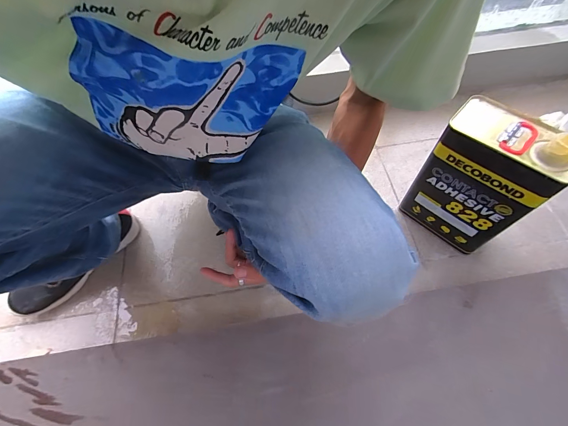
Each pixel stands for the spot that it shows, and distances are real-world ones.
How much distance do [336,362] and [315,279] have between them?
338mm

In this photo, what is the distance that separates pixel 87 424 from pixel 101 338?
0.446 ft

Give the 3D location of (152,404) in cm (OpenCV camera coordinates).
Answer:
(-20.5, 29.8, 43.9)

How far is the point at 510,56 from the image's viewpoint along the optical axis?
0.807 meters

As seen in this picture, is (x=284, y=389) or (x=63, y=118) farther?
(x=284, y=389)

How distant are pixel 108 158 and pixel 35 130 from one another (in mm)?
80

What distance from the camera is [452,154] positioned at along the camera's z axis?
1.472ft

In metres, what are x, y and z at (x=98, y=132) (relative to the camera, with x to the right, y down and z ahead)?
(-0.223, -0.096, 0.346)

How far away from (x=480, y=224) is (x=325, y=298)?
42.7cm

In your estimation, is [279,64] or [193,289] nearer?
[279,64]

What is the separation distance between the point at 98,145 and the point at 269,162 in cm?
21.6

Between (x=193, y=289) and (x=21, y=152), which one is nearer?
(x=21, y=152)

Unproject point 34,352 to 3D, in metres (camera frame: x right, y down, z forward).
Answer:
(-0.446, 0.249, 0.500)

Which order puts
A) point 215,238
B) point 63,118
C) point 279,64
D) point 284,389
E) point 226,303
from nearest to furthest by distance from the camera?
point 279,64 < point 63,118 < point 284,389 < point 226,303 < point 215,238

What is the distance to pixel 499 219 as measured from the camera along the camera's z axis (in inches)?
18.39

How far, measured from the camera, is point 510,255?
58.0 cm

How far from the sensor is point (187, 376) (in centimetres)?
46.3

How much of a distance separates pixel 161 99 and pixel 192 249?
1.361ft

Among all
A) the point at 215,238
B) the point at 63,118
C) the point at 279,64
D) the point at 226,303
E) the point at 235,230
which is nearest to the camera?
the point at 279,64

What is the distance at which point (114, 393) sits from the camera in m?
0.441

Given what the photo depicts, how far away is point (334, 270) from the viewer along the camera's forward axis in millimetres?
203

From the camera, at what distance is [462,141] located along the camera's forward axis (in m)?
0.438

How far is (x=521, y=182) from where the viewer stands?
16.07 inches
